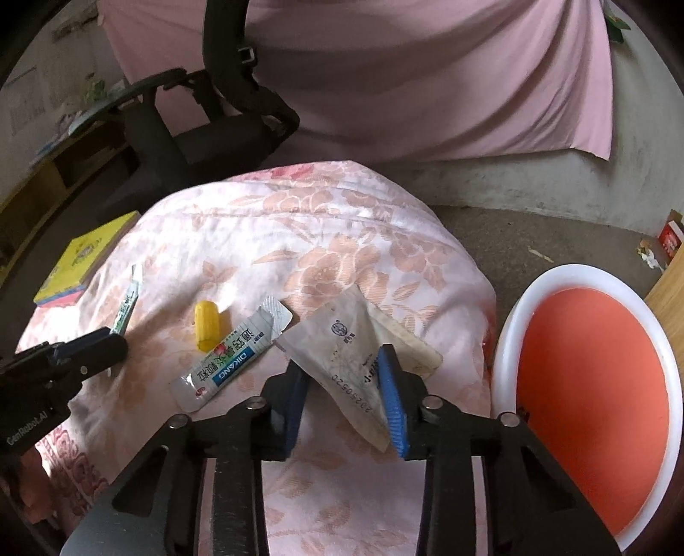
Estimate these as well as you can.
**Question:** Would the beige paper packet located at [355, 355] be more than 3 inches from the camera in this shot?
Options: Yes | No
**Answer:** Yes

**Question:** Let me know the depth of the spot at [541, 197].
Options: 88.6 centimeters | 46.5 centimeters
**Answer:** 88.6 centimeters

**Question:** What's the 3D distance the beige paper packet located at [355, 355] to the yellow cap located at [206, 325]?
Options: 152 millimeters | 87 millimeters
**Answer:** 87 millimeters

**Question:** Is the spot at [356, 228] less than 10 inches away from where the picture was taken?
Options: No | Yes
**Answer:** Yes

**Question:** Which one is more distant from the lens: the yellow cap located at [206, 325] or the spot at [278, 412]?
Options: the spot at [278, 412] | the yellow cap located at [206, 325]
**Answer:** the yellow cap located at [206, 325]

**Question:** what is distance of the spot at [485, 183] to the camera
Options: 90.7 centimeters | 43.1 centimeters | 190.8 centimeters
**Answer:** 90.7 centimeters

